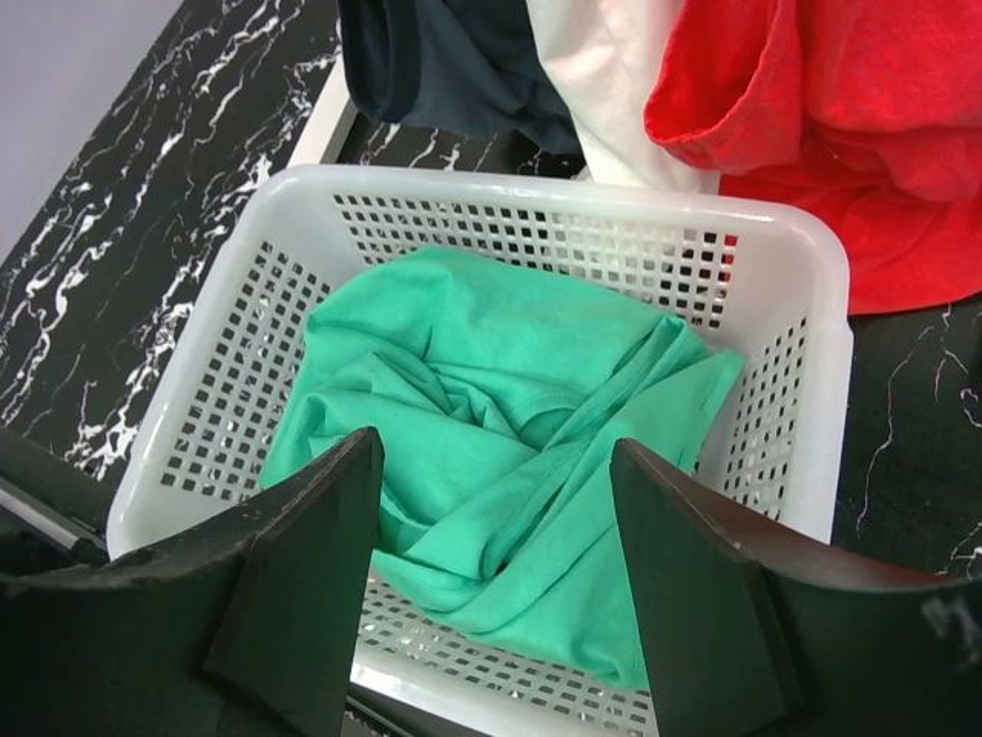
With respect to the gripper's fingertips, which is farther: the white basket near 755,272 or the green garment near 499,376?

white basket

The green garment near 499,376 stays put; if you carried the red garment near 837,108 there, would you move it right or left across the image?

left

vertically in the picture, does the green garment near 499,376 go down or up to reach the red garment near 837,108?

up

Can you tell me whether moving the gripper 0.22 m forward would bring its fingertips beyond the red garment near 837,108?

Yes

